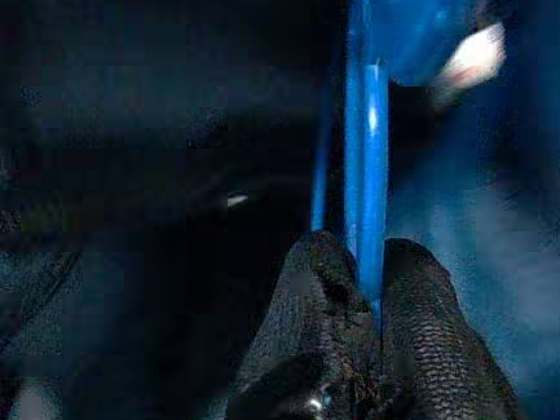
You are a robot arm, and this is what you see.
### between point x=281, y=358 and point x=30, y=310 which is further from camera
That's point x=30, y=310.

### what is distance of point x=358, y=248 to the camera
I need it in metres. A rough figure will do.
I'd say 0.08 metres.

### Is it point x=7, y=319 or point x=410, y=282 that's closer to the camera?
Point x=410, y=282, I think.

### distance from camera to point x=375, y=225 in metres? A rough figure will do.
Its depth is about 0.08 metres.

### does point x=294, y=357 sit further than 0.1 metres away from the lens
No.

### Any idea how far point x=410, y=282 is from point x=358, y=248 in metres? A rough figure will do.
Estimated: 0.01 metres.

